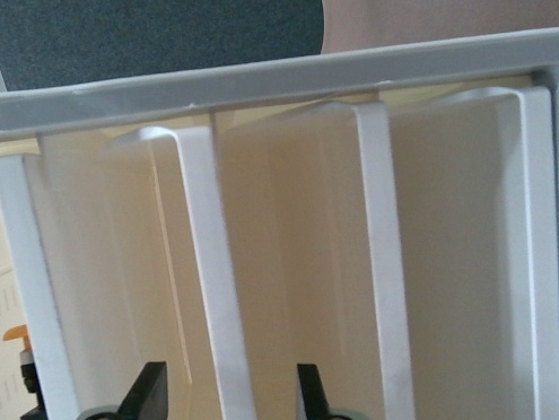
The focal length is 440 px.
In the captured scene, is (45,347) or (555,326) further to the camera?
(555,326)

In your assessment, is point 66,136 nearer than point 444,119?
Yes

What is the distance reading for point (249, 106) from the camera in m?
0.159

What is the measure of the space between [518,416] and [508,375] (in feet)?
0.064

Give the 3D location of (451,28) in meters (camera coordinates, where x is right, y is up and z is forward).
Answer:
(0.107, 0.113, 0.285)

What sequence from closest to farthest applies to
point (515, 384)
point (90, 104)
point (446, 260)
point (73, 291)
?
point (90, 104) → point (73, 291) → point (515, 384) → point (446, 260)

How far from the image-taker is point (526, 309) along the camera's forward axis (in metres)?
0.200

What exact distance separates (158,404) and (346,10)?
441 mm

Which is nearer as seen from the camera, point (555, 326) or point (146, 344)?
point (555, 326)

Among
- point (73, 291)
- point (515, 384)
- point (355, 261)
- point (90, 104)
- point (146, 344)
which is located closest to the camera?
point (90, 104)

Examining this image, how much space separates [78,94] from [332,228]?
123mm

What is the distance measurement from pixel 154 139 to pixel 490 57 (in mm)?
127

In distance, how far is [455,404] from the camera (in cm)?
24.8

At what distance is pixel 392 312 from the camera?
17.9cm

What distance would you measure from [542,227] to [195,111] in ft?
0.491

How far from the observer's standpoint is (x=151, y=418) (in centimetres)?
13.3

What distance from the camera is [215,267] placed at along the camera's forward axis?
6.06 inches

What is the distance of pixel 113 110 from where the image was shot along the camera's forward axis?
0.480 feet

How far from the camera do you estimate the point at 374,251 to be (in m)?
0.177

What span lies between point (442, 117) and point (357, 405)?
0.470 feet

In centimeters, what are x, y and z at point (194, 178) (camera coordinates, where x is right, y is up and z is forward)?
(-2.9, 1.1, 15.1)

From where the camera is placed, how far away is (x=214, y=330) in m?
0.155

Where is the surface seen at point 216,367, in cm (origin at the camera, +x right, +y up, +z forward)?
(-2.3, -5.8, 15.6)
